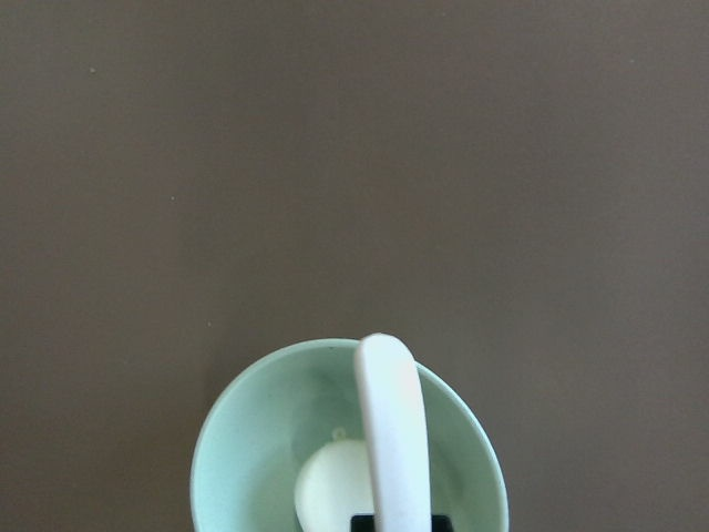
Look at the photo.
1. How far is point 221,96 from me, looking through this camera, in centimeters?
Along the camera's viewing axis, point 221,96 is 29.1 cm out.
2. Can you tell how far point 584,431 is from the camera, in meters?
Point 584,431 sits 0.245 m from the camera.
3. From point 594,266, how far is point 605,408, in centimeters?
The direct distance between point 594,266 and point 605,408 works out to 6.8 cm.
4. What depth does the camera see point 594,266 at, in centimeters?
In camera coordinates, point 594,266 has a depth of 24.6 cm.
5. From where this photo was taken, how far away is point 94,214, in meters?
In camera coordinates, point 94,214 has a depth of 0.307 m.
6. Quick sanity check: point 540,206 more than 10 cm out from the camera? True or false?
True
